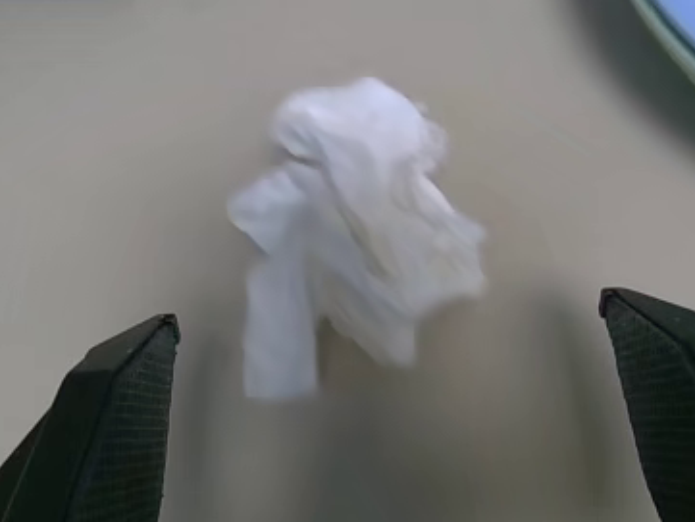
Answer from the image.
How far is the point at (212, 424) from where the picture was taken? roughly 15.8 centimetres
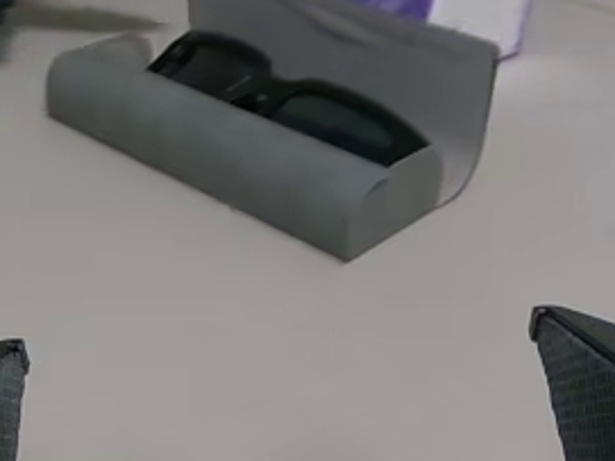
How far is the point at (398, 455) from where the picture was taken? roughly 21.7 centimetres
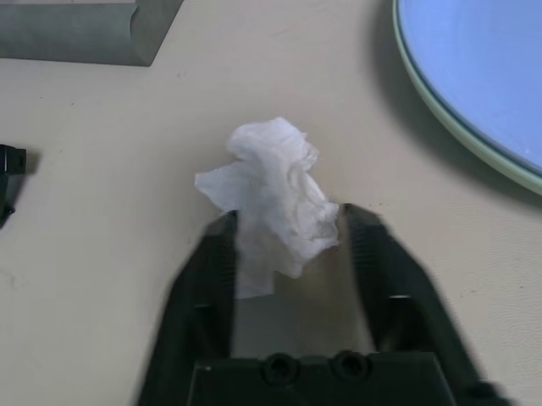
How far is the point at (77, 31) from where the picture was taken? roughly 19.7 centimetres
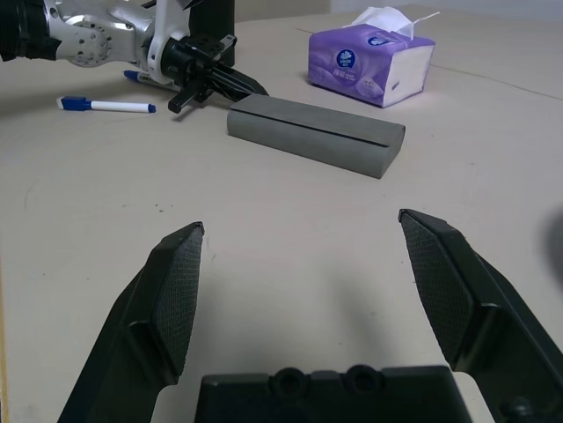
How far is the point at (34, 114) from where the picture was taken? roughly 37.5 centimetres
